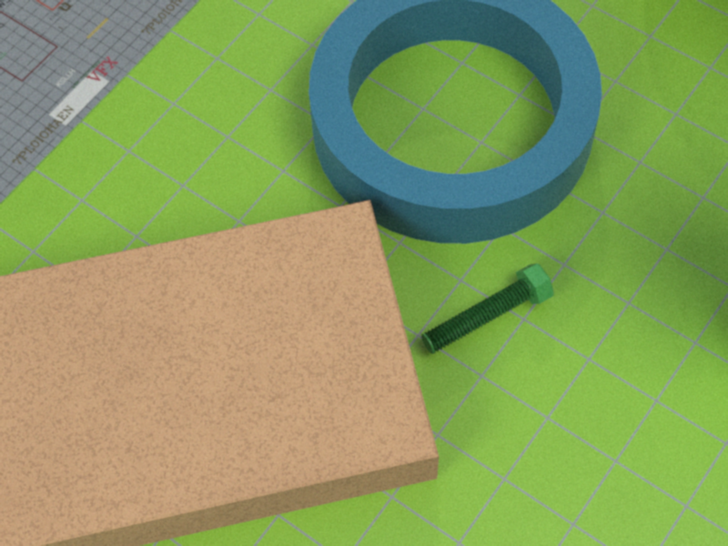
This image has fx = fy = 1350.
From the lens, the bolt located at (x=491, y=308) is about 45.4cm away.
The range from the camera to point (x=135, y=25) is 129.8cm.
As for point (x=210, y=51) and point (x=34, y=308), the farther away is point (x=210, y=51).
